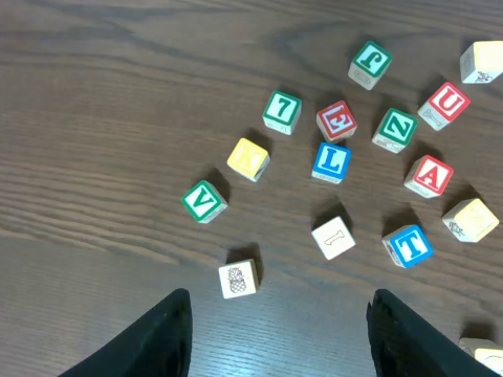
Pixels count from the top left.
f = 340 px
From the tips of the fingers, how far forward along the approach axis is the pineapple-print cube located at x=238, y=273? I'd say 177mm.
Need to know: does aligning with the pineapple-print cube located at x=238, y=273 require a leftward move of the jaws? Yes.
